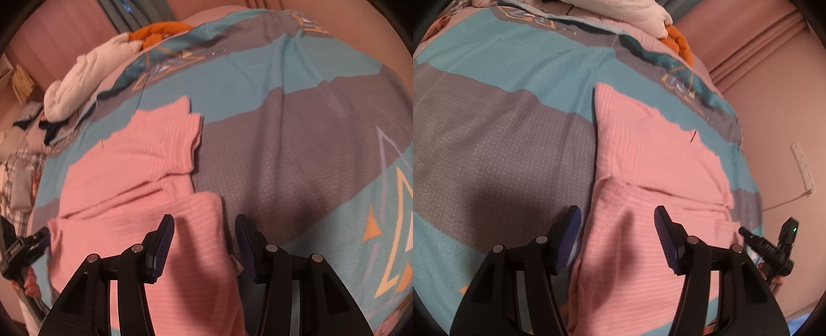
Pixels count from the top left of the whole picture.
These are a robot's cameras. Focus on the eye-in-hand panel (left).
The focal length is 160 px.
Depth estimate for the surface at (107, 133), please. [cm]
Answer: 31.9 cm
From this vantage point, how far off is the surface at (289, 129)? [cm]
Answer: 15.0 cm
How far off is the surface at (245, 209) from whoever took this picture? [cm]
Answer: 12.7 cm
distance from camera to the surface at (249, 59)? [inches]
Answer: 10.3 in
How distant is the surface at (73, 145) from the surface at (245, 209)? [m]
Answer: 0.617 m
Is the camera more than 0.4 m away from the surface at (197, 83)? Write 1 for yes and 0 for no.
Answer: 0
